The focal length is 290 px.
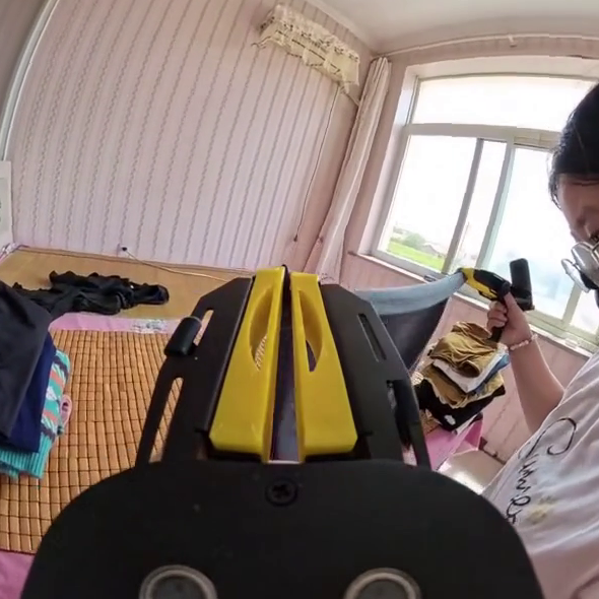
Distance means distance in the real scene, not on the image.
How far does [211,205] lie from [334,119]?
1.435 metres

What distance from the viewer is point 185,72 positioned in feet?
4.826

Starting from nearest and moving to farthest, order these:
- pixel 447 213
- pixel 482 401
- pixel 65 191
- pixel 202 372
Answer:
pixel 202 372 < pixel 482 401 < pixel 65 191 < pixel 447 213

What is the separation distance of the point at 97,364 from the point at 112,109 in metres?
1.595

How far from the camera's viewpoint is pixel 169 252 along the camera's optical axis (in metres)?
1.975

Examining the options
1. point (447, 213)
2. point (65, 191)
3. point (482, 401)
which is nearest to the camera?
point (482, 401)

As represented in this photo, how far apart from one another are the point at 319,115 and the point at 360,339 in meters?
2.708

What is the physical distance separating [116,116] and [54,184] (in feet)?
1.955

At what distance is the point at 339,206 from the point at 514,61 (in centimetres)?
202.1

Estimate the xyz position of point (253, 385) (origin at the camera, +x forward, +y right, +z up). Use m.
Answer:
(0.076, -0.012, -0.023)

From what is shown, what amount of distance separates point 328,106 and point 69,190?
88.30 inches

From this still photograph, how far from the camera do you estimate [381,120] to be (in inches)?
92.81

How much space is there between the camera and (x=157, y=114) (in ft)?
4.944

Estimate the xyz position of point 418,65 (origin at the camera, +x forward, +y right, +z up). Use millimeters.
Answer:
(1978, 1156, 2162)

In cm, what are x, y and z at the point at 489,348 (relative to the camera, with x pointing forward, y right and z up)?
(105.0, 79.9, -22.4)

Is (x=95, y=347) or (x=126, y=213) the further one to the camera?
(x=126, y=213)

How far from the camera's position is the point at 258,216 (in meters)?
2.308

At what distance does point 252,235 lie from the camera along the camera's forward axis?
7.675 feet

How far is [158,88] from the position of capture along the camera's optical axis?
1.427 meters

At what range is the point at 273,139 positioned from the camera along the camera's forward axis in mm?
2094

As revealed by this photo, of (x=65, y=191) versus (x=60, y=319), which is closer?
(x=60, y=319)

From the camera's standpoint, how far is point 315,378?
7.8 cm

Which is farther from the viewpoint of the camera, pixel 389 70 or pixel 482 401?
pixel 389 70
